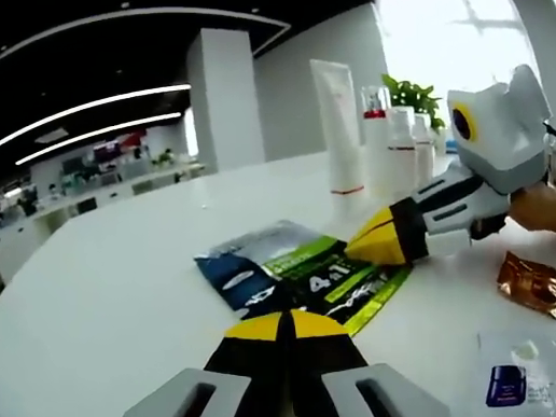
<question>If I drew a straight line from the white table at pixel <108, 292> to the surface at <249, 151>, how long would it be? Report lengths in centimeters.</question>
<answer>288.5</answer>
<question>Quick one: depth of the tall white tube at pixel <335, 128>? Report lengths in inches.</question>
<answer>9.3</answer>
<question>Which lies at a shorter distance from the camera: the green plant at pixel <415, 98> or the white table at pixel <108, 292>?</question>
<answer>white table</answer>
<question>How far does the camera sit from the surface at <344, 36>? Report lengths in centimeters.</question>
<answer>216.7</answer>
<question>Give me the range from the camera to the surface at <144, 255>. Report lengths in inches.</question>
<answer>9.0</answer>
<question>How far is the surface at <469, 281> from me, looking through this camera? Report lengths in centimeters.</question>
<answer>11.0</answer>
